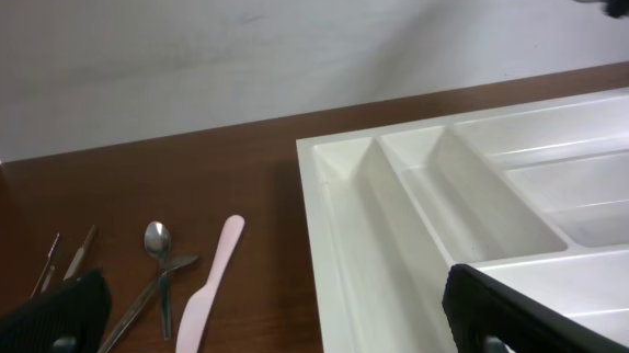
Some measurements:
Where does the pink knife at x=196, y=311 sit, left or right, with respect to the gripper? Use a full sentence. In the photo, the pink knife at x=196, y=311 is found to the left of the gripper.
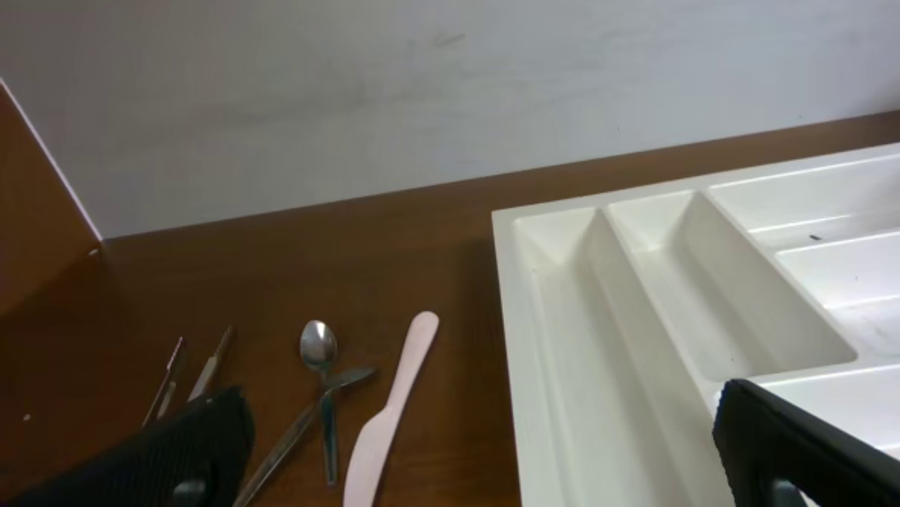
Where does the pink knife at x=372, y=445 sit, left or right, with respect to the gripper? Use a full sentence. In the photo, the pink knife at x=372, y=445 is found to the left of the gripper.
